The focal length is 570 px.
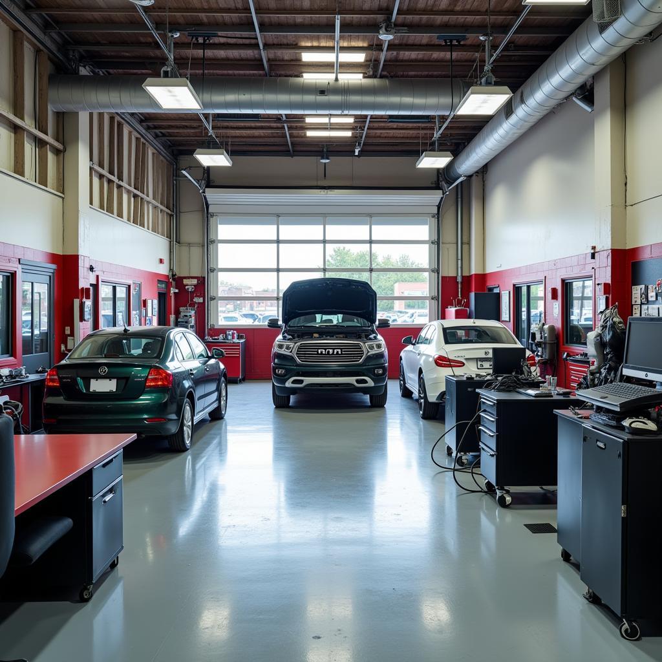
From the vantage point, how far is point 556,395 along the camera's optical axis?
475cm

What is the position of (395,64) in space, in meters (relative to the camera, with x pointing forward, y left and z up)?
(9.78, -1.11, 4.62)

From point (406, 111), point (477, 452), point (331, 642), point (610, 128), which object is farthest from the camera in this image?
point (406, 111)

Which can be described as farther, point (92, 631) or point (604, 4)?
point (604, 4)

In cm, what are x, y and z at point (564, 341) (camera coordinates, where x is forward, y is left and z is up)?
(1008, -417, -18)

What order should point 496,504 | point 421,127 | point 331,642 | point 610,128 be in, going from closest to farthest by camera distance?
point 331,642, point 496,504, point 610,128, point 421,127

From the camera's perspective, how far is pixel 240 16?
8.13 meters

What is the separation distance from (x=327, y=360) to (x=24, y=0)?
6.50 m

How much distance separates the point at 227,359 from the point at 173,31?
753cm

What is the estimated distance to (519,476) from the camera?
4617mm

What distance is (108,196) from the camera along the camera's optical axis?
1104 centimetres

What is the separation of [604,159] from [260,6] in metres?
5.34

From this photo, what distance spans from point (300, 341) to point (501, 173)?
7325mm

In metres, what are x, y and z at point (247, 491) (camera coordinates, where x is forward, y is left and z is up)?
(5.07, 0.74, -1.43)

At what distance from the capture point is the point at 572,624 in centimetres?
282

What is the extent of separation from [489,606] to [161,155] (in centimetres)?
1387

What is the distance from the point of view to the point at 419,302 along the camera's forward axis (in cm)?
1559

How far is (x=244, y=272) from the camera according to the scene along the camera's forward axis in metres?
15.4

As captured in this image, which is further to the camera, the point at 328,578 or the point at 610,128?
the point at 610,128

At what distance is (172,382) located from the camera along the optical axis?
604 centimetres

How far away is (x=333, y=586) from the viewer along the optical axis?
10.6 feet

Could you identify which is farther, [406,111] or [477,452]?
[406,111]

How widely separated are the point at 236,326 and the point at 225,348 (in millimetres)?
1590
